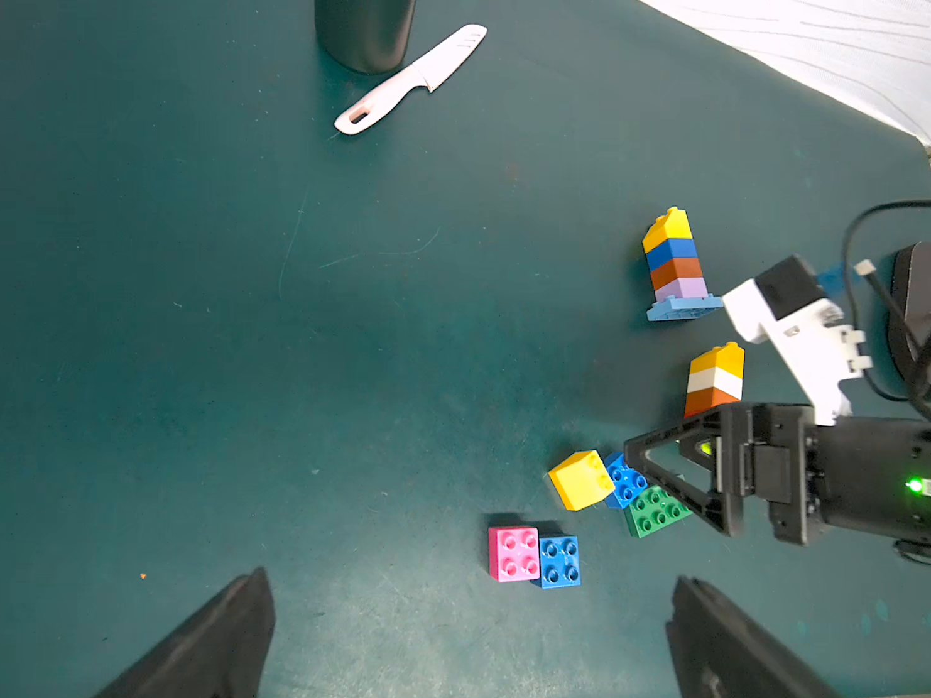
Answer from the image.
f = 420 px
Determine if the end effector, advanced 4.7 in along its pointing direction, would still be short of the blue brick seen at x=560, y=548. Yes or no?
Yes

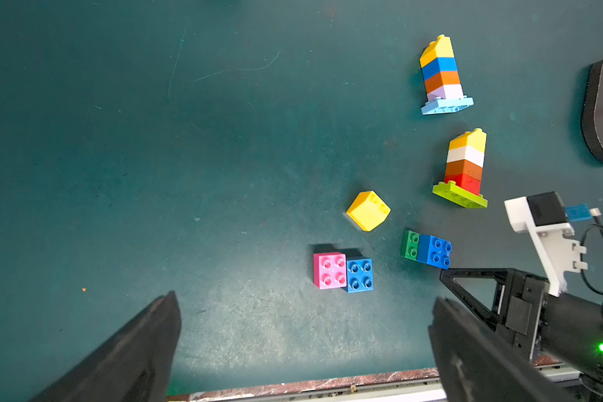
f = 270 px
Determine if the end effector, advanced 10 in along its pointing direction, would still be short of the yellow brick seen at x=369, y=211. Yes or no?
No

